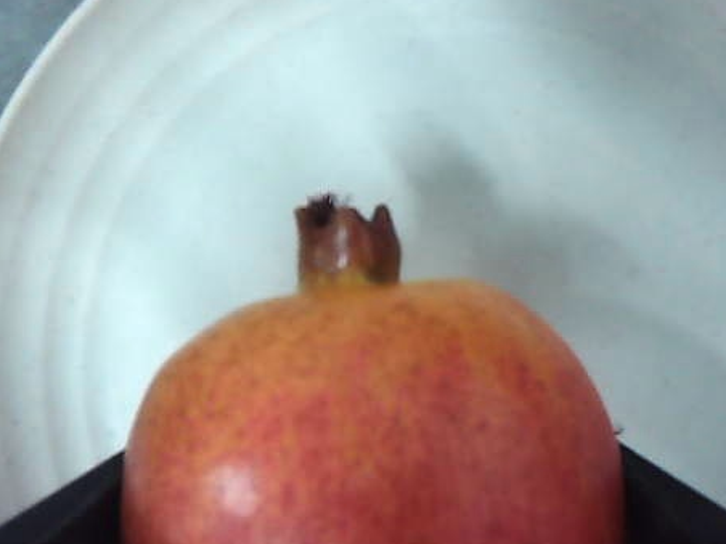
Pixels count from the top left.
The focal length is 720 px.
* **the spot at (x=656, y=42) depth value:** 14 cm
* **farther one between the spot at (x=556, y=52) and the spot at (x=524, y=458):** The spot at (x=556, y=52)
* **estimated depth of the spot at (x=542, y=246):** 15 cm
* **the spot at (x=590, y=20) depth from viewpoint:** 14 cm
* **the spot at (x=725, y=536) distance to camera:** 9 cm
* **the spot at (x=524, y=458) / the spot at (x=85, y=142) distance:** 12 cm
* **the spot at (x=85, y=142) depth from viewpoint:** 16 cm
